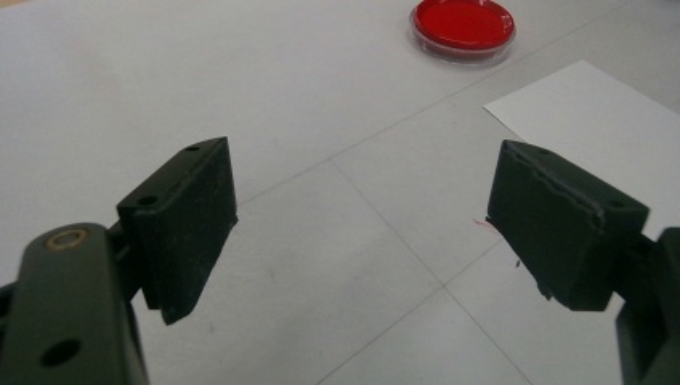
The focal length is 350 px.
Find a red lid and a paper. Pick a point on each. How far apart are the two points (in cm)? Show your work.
Red lid: pixel (465, 24), depth ≈ 26.4 cm
Paper: pixel (576, 114), depth ≈ 22.6 cm
Gap across the image ≈ 9.7 cm
Depth gap = 26.4 - 22.6 = 3.8 cm
Distance = √(gap across the image² + depth gap²) = √(9.7² + 3.8²) = 10.4 cm
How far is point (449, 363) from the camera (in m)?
0.139
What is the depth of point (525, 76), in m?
0.249
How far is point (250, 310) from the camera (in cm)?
15.1
